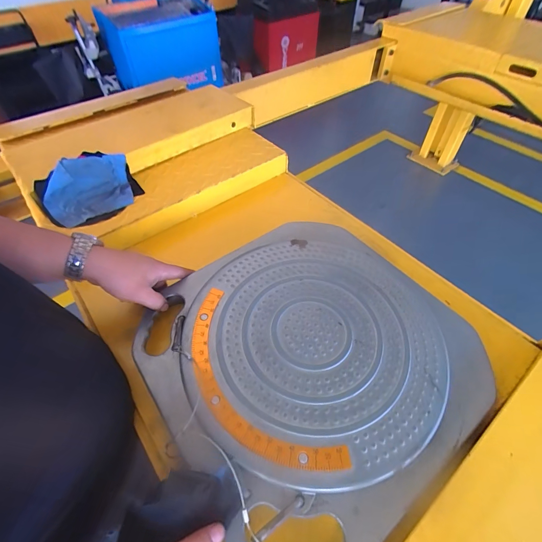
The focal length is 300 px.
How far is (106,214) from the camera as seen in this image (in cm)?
54.7

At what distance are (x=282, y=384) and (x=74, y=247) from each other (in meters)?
0.308

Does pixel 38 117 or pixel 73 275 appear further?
pixel 38 117

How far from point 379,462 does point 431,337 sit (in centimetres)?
16.7

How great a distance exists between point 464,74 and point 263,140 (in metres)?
0.866

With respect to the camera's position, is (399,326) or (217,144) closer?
(399,326)

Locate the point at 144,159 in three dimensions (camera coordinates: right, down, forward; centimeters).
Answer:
(-25.4, -22.4, 61.4)

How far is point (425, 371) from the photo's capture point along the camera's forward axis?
1.186 ft

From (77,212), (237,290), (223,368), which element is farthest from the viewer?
(77,212)

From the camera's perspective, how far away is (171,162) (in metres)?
0.652

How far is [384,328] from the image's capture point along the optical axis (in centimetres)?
40.2

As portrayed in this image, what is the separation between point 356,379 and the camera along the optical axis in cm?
36.1

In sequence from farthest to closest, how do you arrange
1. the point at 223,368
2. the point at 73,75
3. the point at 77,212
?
the point at 73,75
the point at 77,212
the point at 223,368

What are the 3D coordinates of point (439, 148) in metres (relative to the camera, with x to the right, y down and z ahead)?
(1.195, -0.866, 2.154)

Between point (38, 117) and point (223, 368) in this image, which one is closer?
point (223, 368)

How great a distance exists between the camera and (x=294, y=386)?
0.354 meters

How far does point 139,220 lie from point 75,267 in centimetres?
17.8

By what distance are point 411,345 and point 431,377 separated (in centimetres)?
4.2

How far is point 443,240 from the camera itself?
2.006 m

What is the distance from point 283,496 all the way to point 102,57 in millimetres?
2612

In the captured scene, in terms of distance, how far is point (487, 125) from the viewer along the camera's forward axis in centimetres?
188.2

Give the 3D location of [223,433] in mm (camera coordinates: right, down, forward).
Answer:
(-51, 173, 324)

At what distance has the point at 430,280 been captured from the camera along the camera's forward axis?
0.505 metres
